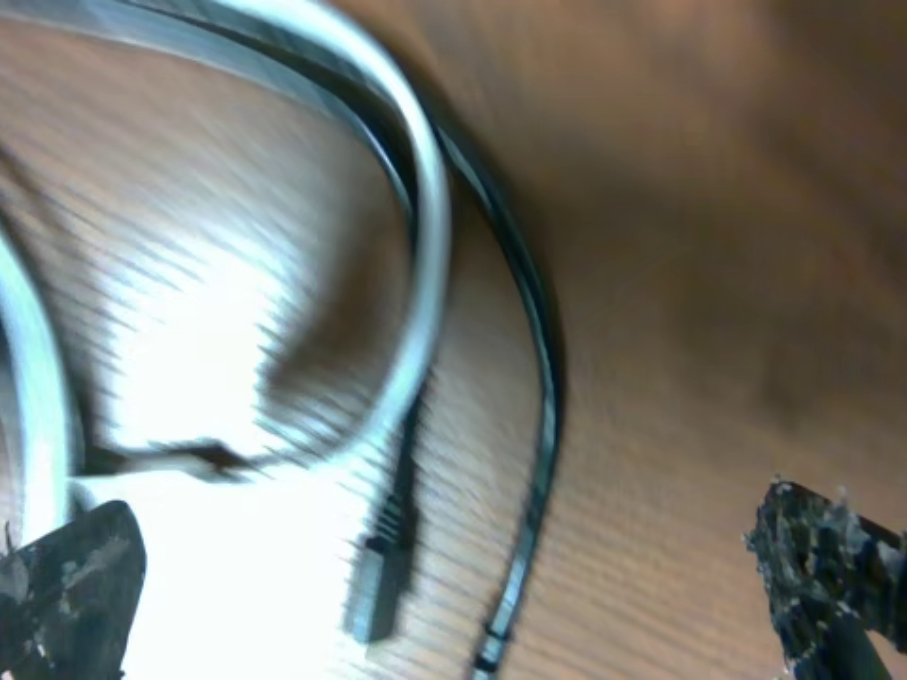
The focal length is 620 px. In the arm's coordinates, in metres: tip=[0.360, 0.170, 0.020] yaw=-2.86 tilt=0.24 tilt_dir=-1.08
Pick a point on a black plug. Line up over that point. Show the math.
Black plug: pixel (382, 578)
Going straight down, the gripper lands at: (440, 481)
Error right in the image ≈ -0.012 m
Error up in the image ≈ -0.024 m
Image right, in the arm's axes = (cos(yaw), sin(yaw)) = (cos(-2.86), sin(-2.86)) = (-0.961, -0.278)
Image up, in the arm's axes = (-sin(yaw), cos(yaw)) = (0.278, -0.961)
Move = error right · image right + error up · image up = -0.012 · (-0.961, -0.278) + (-0.024) · (0.278, -0.961) = (0.005, 0.026) m
New position = tip + move = (0.360, 0.170) + (0.005, 0.026) = (0.365, 0.196) m
Length of the move = √(0.005² + 0.026²) = 0.026 m
Already lined up (within 0.02 m)? 0.026 ≥ 0.02, so no
